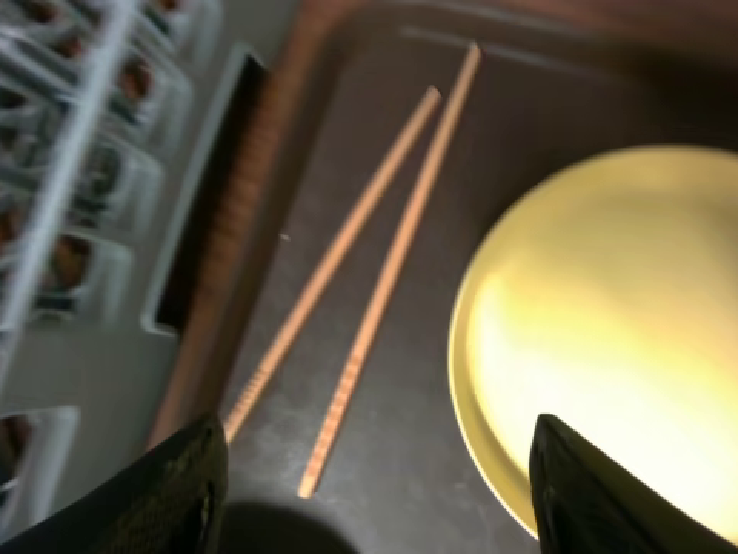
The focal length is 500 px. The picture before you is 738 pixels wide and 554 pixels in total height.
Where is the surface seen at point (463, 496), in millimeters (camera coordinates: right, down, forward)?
(45, 103, 234)

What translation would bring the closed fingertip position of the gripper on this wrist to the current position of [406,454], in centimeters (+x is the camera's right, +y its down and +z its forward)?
(1.8, 5.1, 14.6)

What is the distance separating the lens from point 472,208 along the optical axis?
0.817ft

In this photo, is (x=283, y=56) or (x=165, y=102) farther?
(x=283, y=56)

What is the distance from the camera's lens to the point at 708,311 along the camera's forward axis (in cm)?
22.4

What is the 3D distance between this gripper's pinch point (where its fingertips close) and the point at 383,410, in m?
0.153

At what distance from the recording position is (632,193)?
230 mm

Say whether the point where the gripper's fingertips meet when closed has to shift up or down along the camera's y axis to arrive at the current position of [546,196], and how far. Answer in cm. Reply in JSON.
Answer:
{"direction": "up", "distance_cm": 7.2}

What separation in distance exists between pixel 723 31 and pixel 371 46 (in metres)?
0.174

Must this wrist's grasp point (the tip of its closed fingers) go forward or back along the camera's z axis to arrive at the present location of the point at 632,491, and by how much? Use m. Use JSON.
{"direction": "back", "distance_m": 0.029}

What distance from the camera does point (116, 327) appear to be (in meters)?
0.220

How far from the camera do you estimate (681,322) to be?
22.6 centimetres

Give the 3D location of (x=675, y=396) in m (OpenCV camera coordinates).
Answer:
(0.138, 0.054, 0.223)

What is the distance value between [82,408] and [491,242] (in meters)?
0.193

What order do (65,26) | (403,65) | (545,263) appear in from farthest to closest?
(65,26)
(403,65)
(545,263)

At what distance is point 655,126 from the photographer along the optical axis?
239 mm

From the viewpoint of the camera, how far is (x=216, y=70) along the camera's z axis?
0.778 feet

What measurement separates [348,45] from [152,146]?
120mm

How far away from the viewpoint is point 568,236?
23.6 centimetres

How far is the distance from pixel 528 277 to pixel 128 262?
182mm

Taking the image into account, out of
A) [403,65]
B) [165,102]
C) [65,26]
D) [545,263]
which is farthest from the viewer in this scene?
[65,26]

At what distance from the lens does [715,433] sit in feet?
0.715

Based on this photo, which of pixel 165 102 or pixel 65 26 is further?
pixel 65 26

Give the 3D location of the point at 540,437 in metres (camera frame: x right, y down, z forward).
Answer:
(0.031, 0.029, 0.091)

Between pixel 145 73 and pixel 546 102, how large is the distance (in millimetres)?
188

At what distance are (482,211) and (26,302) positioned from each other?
0.196 metres
